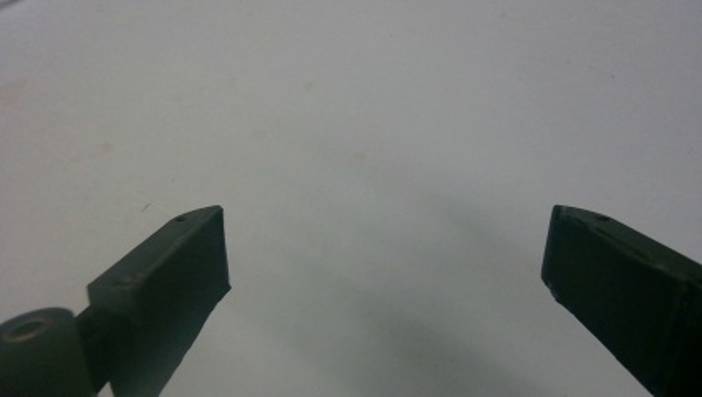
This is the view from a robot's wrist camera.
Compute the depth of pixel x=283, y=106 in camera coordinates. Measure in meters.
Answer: 0.213 m
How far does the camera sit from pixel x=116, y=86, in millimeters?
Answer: 227 mm
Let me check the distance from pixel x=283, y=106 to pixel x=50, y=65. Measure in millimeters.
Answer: 168 mm
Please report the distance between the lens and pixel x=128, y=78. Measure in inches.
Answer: 9.0 in
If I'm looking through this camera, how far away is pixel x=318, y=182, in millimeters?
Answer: 189 mm
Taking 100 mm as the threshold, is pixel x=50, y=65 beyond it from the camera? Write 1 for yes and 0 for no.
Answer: 1
